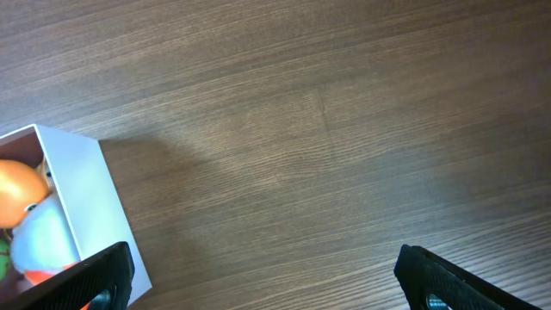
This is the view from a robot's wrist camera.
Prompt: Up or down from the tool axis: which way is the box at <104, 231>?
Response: Down

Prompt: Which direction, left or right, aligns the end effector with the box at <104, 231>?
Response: Left

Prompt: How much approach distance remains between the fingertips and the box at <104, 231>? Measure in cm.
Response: Around 14.7 cm

